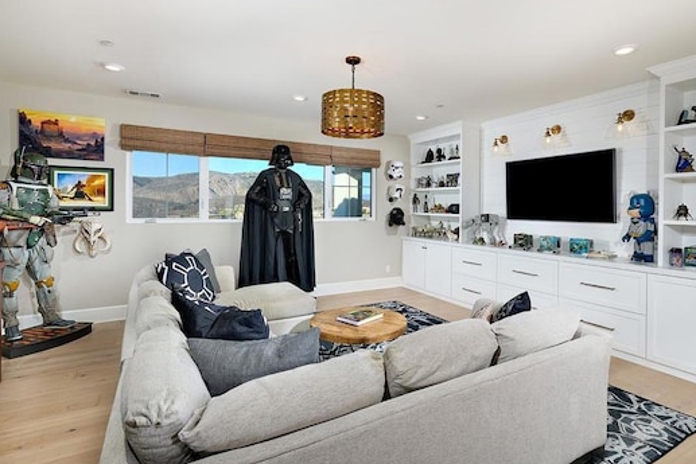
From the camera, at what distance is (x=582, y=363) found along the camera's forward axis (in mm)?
1825

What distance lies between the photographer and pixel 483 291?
4.71 m

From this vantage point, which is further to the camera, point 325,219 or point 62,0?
point 325,219

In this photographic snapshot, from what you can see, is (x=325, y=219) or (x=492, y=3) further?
(x=325, y=219)

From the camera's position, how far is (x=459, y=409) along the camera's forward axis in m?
1.45

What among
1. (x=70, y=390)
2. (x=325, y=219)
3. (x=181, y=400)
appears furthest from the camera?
(x=325, y=219)

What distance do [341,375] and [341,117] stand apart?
1726 millimetres

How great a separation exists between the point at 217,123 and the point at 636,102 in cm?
453

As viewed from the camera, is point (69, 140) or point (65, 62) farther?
point (69, 140)

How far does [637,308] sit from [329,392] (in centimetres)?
308

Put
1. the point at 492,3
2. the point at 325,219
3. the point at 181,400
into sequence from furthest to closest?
the point at 325,219 → the point at 492,3 → the point at 181,400

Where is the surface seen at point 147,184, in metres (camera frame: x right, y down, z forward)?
(-2.27, -0.55, 4.68)

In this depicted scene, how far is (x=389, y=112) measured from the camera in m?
4.65

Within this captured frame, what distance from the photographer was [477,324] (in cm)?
176

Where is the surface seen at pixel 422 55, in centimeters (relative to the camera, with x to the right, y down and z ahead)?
(56, -133, 290)

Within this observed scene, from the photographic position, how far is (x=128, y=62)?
325 cm

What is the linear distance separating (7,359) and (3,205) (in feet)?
4.14

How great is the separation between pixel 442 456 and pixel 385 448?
261mm

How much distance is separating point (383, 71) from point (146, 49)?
1.80m

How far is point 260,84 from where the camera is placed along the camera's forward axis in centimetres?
373

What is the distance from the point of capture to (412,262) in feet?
19.5

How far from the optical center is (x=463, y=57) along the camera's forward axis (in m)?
2.90

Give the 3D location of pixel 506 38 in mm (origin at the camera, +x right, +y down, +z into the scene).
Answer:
(1074, -1308, 2552)
